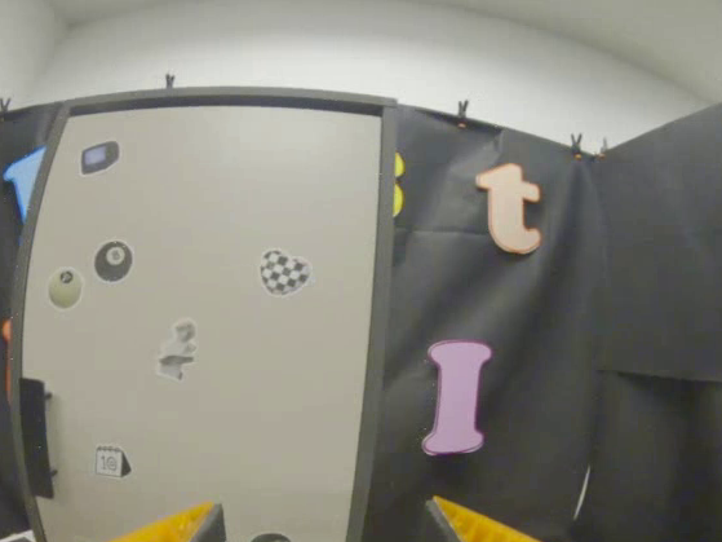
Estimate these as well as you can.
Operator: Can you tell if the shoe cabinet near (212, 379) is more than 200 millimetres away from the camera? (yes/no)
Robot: Yes
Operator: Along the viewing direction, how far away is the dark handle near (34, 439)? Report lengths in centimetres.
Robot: 29.0 centimetres or so.
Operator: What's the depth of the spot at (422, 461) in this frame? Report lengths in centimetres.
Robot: Depth: 107.3 centimetres.
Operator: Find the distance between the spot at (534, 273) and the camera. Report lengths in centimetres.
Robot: Close to 118.8 centimetres.
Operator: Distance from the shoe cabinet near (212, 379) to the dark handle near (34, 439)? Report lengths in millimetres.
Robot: I'd say 214 millimetres.
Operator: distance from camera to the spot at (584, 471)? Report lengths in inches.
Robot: That's 42.3 inches.
